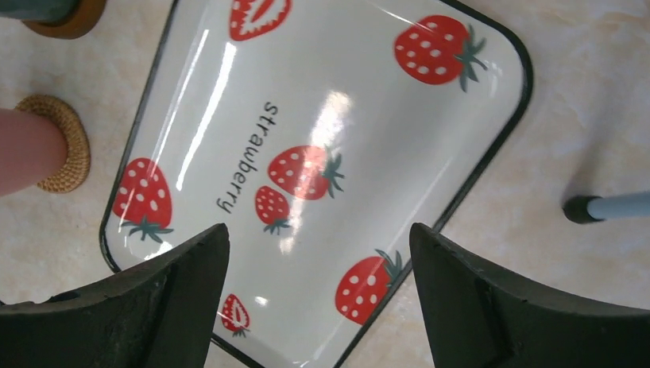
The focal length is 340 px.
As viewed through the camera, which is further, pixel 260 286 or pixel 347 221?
pixel 260 286

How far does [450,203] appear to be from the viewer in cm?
26.6

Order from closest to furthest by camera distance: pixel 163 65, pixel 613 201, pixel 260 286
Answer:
pixel 613 201 < pixel 163 65 < pixel 260 286

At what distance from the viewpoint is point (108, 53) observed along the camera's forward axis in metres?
0.31

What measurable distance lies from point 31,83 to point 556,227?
49.0 centimetres

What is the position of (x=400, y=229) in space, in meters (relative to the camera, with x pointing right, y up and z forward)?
(0.062, -0.037, 0.278)

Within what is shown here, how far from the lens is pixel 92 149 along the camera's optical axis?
1.115ft

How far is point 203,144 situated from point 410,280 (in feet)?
0.71

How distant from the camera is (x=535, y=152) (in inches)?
9.55

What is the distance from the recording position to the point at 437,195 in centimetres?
26.7

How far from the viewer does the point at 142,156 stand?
0.32 meters

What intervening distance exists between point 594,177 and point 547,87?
0.07 m

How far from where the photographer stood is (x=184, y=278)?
3.96 inches

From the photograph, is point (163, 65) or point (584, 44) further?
point (163, 65)

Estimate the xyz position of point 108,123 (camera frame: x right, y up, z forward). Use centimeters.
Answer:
(-20.7, 5.8, 32.8)

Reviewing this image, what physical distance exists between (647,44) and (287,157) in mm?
255

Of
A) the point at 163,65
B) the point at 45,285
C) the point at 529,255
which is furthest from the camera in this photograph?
the point at 45,285

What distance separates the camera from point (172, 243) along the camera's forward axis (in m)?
0.34

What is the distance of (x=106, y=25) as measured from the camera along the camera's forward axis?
30.4 cm

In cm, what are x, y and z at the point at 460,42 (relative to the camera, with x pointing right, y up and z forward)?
(9.4, 9.8, 23.6)

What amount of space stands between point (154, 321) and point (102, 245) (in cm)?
32.0
